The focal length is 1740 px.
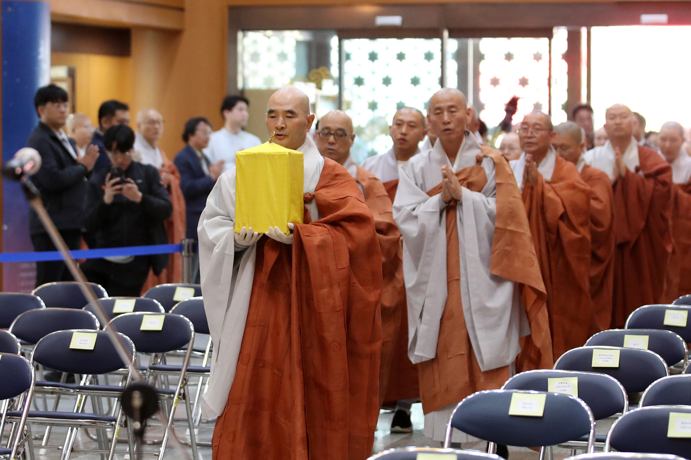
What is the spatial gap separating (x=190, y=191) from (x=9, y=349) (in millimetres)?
6715

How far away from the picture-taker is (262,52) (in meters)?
19.9

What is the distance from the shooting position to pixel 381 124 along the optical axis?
64.9 ft

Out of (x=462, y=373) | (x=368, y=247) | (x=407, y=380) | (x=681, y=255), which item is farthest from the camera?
(x=681, y=255)

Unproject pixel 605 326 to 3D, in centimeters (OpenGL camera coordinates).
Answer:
(172, -64, -1150)

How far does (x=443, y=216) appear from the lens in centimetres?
823

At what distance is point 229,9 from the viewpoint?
1984 cm

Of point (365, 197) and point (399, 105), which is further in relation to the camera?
point (399, 105)

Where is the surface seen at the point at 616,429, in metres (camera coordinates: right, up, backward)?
(0.81, -0.60, -5.20)

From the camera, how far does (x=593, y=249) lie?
38.0 feet

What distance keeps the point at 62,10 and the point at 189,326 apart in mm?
9362

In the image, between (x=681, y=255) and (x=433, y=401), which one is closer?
(x=433, y=401)

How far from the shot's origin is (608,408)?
6050mm

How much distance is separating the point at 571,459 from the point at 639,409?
885 mm

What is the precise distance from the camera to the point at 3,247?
51.4 feet

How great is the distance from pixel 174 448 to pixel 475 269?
195 centimetres

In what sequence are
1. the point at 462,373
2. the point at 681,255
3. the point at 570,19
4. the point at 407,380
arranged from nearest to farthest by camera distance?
the point at 462,373, the point at 407,380, the point at 681,255, the point at 570,19

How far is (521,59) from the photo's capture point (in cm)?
1992

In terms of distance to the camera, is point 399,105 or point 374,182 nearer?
point 374,182

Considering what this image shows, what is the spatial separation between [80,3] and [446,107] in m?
9.90

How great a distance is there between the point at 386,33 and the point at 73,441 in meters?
12.1

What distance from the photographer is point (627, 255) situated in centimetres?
1257

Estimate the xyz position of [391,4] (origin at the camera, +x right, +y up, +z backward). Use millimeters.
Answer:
(522, 2542, -19559)
